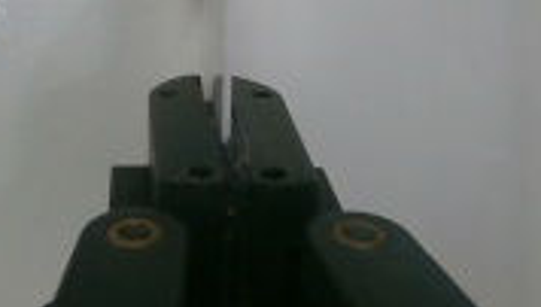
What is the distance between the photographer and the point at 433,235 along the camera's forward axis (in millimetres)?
182

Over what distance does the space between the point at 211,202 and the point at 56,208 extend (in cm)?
8.7

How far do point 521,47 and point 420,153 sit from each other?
1.60 inches

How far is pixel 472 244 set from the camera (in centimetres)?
18.5

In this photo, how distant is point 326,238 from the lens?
0.263 feet

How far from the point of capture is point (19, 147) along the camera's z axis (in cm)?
16.0

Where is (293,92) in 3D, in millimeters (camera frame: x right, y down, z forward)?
(5, -16, 174)

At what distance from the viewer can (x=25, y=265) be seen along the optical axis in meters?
0.16

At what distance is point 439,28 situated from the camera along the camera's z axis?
0.605 feet

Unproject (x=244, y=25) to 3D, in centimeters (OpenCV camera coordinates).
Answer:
(-0.7, -3.3, 17.2)

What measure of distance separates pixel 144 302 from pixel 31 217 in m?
0.10

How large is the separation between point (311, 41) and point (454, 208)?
0.06 meters

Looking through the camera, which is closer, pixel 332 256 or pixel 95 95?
pixel 332 256

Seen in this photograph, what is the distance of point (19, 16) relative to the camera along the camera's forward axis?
0.525 ft

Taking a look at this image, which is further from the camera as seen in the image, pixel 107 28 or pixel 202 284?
pixel 107 28

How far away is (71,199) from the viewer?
16.2cm

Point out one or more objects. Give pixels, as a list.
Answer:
- rib (217, 7)

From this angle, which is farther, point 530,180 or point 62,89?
point 530,180
